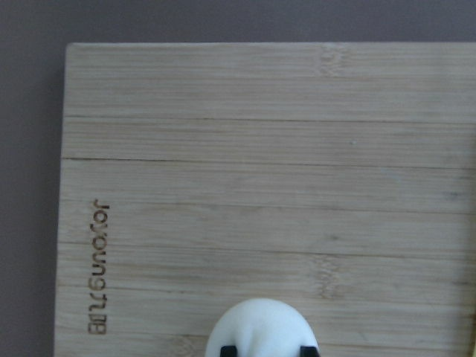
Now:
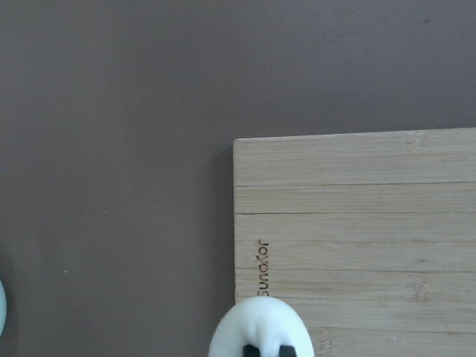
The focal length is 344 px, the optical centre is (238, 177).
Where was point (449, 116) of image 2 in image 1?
[388, 30]
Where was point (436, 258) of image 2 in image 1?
[355, 234]
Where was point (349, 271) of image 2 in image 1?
[226, 250]
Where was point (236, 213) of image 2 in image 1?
[64, 158]
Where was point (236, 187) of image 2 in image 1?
[66, 117]
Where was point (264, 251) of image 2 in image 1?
[102, 217]
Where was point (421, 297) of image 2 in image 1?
[329, 292]
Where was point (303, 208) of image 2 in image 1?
[165, 153]
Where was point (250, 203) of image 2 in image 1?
[85, 143]
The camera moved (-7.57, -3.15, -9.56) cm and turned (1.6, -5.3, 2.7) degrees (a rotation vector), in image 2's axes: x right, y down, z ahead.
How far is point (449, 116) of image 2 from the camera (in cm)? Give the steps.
Match in image 1: (388, 30)
Lens distortion: small
Corrected for the turn = (388, 30) rotated by (-1.6, 5.3, -2.7) degrees = (418, 27)
Disparity in y = 27 − 116 = -89 px
Pixels from centre = 27 − 177 = -150 px
Depth = (focal length × move down − pixels from centre × move ahead) / disparity = (344 × (-3.15) − (-150) × (-9.56)) / (-89) = (-1083.6 − 1434) / (-89) = -2517.6 / (-89) = 28.3 cm
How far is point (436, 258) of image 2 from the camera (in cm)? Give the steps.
Match in image 1: (355, 234)
Lens distortion: small
Corrected for the turn = (355, 234) rotated by (-1.6, 5.3, -2.7) degrees = (395, 240)
Disparity in x = 395 − 436 = -41 px
Pixels from centre = 395 − 238 = 157 px
Depth = (focal length × move right − pixels from centre × move ahead) / disparity = (344 × (-7.57) − 157 × (-9.56)) / (-41) = (-2604.08 − (-1500.92)) / (-41) = -1103.16 / (-41) = 26.9 cm
